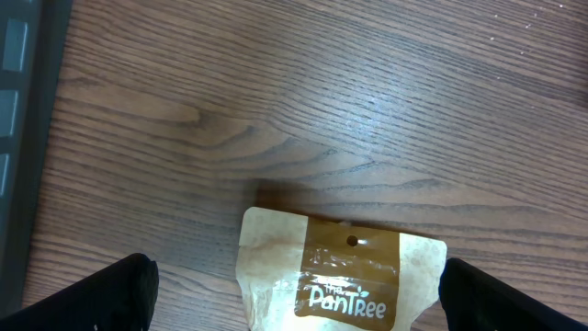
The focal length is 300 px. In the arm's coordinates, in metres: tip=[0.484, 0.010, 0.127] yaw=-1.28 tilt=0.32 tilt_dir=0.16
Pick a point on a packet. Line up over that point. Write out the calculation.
Packet: pixel (332, 276)
Where the gripper would land: (287, 186)
Error right in the picture ≈ 0.029 m
Error up in the picture ≈ -0.052 m
Picture right, in the arm's axes = (cos(yaw), sin(yaw)) = (cos(-1.28), sin(-1.28)) = (0.287, -0.958)
Picture up, in the arm's axes = (-sin(yaw), cos(yaw)) = (0.958, 0.287)
Move = error right × picture right + error up × picture up = 0.029 × (0.287, -0.958) + (-0.052) × (0.958, 0.287) = (-0.041, -0.043) m
New position = tip + move = (0.484, 0.010) + (-0.041, -0.043) = (0.443, -0.033) m
Distance to move = √((-0.041)² + (-0.043)²) = 0.059 m
Lined up already (within 0.02 m)? 0.059 ≥ 0.02, so no
